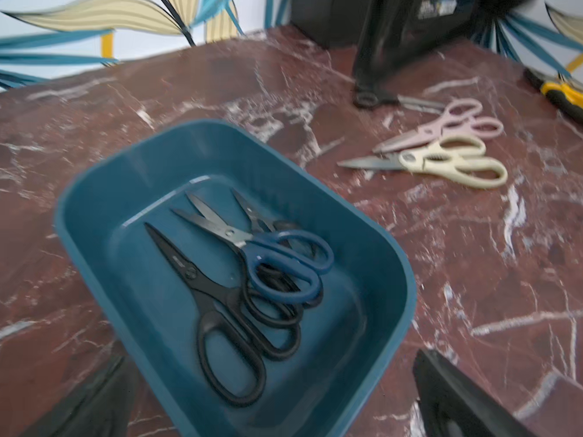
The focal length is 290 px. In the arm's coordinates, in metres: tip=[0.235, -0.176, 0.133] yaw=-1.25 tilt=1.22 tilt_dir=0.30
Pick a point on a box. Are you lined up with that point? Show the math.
Box: at (101, 225)
Spot straight below the gripper: (261, 422)
Gap right in the image ~ -0.144 m
Gap up in the image ~ 0.129 m
Image right, in the arm's axes = (cos(yaw), sin(yaw)) = (cos(-1.25), sin(-1.25)) = (0.315, -0.949)
Image up, in the arm's axes = (-sin(yaw), cos(yaw)) = (0.949, 0.315)
Move = gap right * image right + gap up * image up = -0.144 * (0.315, -0.949) + 0.129 * (0.949, 0.315) = (0.077, 0.177) m
New position = tip + move = (0.235, -0.176) + (0.077, 0.177) = (0.312, 0.001) m
Length of the move = sqrt(0.077**2 + 0.177**2) = 0.193 m
Lined up (within 0.02 m)? 0.193 >= 0.02, so no
